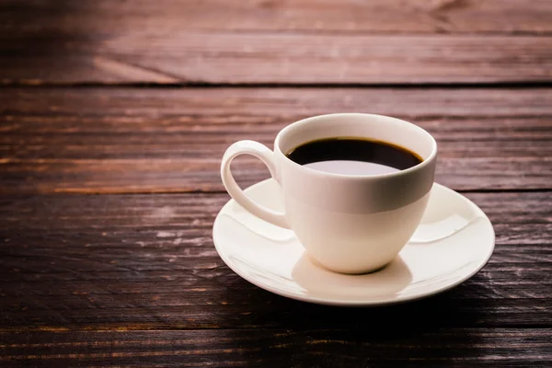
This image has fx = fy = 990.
Planning a pinch grasp on the white coffee cup: how wide is it?
1: 49 mm
2: 30 mm
3: 134 mm
4: 81 mm
4
Please estimate the real-world length of the saucer rim at column 358, row 302, taking its longest visible dimension.
1: 69 mm
2: 125 mm
2
longest dimension the white saucer
1: 308 mm
2: 145 mm
2
Give me the range from the camera to the saucer rim at column 358, row 302.
1: 475 mm
2: 900 mm
1
Taking depth into account, what's the distance between the cup rim at column 357, row 177 and the saucer rim at column 358, row 302?
1: 147 mm
2: 95 mm
3: 40 mm
4: 62 mm
4
How long do you think the cup rim at column 357, row 177 is?
1: 343 mm
2: 83 mm
3: 169 mm
4: 41 mm
2
